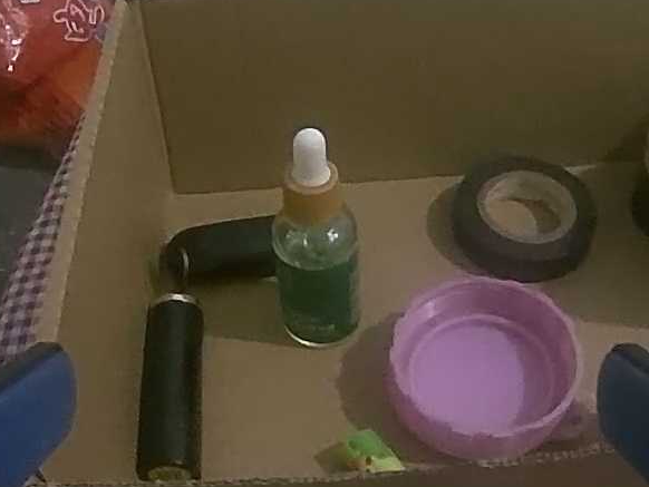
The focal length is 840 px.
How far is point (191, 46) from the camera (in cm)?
38.4
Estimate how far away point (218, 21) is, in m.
0.375
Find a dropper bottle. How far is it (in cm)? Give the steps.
Pixel: (313, 230)
Edges: (273, 238), (355, 236)
Size in pixels = sqrt((355 - 273)**2 + (238 - 236)**2) = 82 px
Real size ~ 3.3 cm
Distance from the camera = focal length * real size / size in pixels = 840 * 3.3 / 82 = 33.8 cm
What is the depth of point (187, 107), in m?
0.406
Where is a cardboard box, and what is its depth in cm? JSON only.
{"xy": [425, 74], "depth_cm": 40.1}
